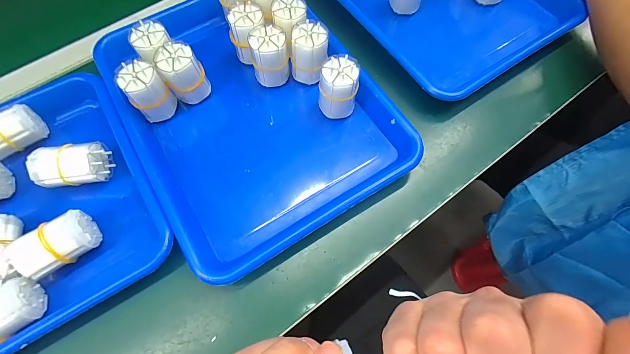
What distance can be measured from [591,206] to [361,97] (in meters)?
0.430

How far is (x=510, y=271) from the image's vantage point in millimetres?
648

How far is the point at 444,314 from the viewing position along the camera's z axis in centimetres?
13.8

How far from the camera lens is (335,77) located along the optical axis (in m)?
0.299

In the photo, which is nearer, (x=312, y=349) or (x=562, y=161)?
(x=312, y=349)

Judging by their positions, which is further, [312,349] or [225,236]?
[225,236]

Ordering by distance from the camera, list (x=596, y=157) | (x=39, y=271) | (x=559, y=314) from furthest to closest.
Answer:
(x=596, y=157), (x=39, y=271), (x=559, y=314)

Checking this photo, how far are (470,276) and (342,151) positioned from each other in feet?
2.658

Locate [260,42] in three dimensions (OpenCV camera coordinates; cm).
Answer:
(-5.5, -13.5, 31.5)

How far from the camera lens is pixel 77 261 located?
294mm

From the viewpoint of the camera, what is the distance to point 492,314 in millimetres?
121

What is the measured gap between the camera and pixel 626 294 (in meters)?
0.484

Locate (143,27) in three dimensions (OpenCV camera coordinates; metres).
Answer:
(-0.178, -0.156, 0.326)

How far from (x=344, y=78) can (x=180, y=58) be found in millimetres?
163

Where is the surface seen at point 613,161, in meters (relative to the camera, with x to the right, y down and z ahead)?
(0.440, -0.023, 0.463)

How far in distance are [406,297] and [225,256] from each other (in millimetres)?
268

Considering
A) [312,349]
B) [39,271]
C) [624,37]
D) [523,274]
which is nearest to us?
[312,349]

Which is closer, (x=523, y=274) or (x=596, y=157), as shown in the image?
(x=596, y=157)

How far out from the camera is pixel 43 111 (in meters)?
0.351

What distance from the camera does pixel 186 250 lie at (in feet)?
0.902

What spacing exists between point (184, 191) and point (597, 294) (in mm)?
656

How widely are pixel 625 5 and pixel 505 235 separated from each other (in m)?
0.429

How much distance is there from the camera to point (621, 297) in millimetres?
492
